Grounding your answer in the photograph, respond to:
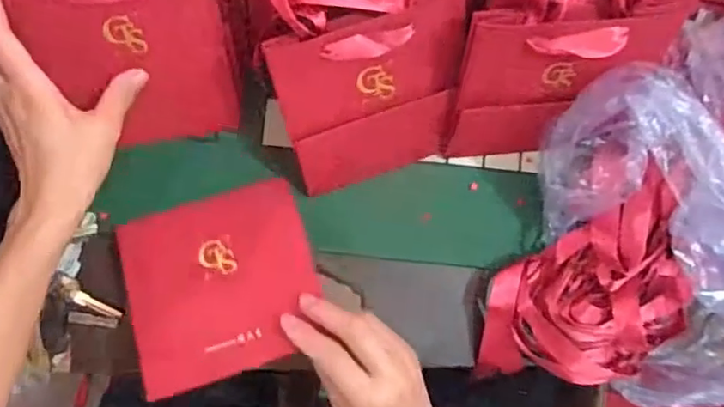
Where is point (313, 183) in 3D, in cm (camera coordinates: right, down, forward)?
(-3.9, -1.6, 47.0)

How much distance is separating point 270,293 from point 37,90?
20.9 cm

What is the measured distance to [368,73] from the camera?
42.7 cm

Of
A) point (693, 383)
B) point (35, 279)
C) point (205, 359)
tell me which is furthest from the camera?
point (693, 383)

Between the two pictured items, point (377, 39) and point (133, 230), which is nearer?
point (377, 39)

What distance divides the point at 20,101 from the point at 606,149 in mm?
414

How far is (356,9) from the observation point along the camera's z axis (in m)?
0.401

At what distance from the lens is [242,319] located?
43.4 centimetres

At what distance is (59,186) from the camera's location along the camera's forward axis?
389mm

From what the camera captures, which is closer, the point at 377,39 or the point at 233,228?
the point at 377,39

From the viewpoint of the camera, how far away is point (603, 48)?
408 mm

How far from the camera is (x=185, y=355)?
1.387ft

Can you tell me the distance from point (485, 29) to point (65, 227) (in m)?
0.312

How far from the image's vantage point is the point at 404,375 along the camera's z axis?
411 millimetres

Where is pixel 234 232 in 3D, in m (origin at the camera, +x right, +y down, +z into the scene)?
(-0.099, 0.022, 0.461)

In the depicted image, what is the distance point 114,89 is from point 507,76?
0.280 metres

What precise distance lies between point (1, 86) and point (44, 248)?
4.30 inches

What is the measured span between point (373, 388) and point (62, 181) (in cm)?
25.0

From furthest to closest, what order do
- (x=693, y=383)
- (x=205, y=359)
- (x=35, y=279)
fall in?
1. (x=693, y=383)
2. (x=205, y=359)
3. (x=35, y=279)

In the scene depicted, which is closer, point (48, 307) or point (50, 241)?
point (50, 241)

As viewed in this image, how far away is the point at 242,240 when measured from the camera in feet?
1.503

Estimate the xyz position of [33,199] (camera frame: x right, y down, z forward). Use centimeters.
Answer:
(-21.4, -0.3, 38.2)

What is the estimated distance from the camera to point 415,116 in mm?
457
